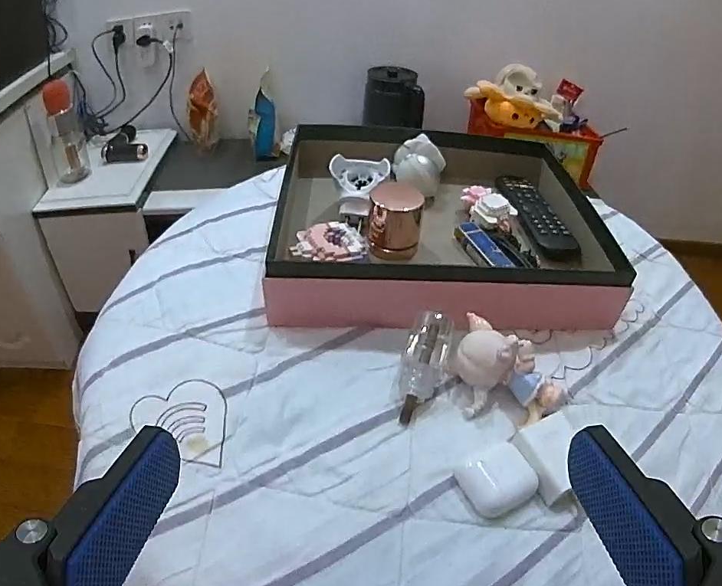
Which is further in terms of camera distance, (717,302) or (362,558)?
(717,302)

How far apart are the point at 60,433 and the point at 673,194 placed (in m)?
2.174

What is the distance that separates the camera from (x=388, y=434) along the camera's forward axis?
0.929 ft

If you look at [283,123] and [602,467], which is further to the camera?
[283,123]

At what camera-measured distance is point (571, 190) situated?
43.5 cm

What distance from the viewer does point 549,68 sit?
119.7 cm

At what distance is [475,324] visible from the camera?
313mm

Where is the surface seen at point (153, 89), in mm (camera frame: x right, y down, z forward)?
(-584, -571, 1150)

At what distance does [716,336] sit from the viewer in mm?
357

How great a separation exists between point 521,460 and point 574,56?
1327mm

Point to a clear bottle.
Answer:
[426, 353]

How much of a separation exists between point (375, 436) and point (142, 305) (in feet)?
0.684

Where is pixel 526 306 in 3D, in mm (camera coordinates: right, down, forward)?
(124, 10, 339)

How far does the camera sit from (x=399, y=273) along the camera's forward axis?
1.046 feet

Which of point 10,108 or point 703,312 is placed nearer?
point 703,312

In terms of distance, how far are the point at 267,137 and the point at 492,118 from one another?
0.563m

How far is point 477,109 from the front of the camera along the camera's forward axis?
3.866 feet

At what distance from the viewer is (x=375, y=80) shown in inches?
43.48
